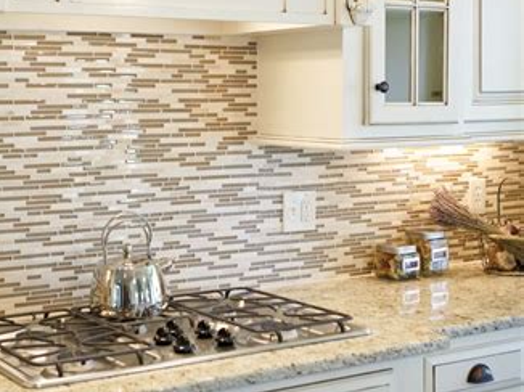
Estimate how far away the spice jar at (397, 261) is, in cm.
293.6
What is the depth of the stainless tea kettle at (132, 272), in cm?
229.3
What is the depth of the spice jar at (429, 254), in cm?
301.2
